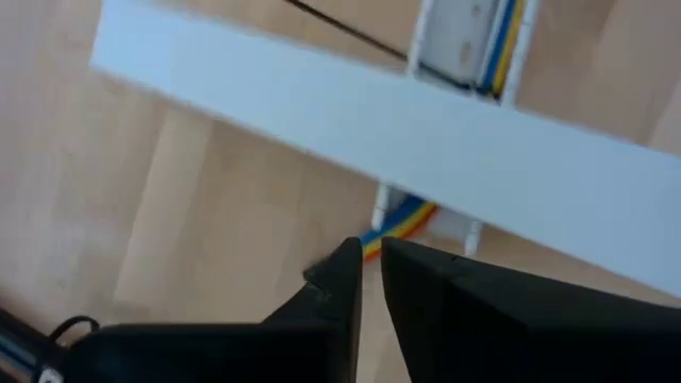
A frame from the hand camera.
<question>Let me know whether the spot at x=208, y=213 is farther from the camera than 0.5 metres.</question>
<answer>Nope</answer>
